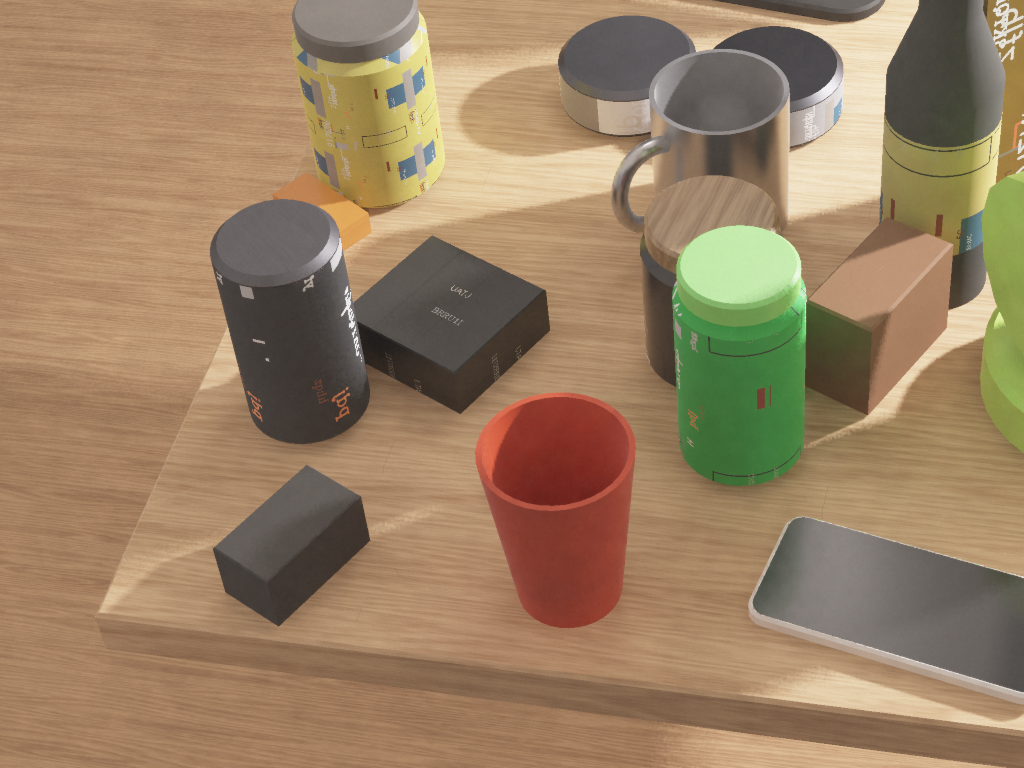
- Is the can seen at (617,72) at less than 200cm from the camera?
- Yes
- How do the spot at pixel (119,719) and the box seen at (292,544) compare, which is closer to the camera?
- The box seen at (292,544)
- how far is the can seen at (617,72) from the mug seen at (714,106) in real life
No need to be exact.
- 8cm
- What's the depth to the mug seen at (714,106)? No need to be exact.
- 121cm
- Give me the depth of the spot at pixel (557,643). No need to be exact.
- 101cm
- Quick one: how much further out is the spot at pixel (206,227) than the spot at pixel (583,413)? No need to be exact.
- 163cm
- How far is the box seen at (292,544) from the spot at pixel (905,572)? No need to be exact.
- 30cm
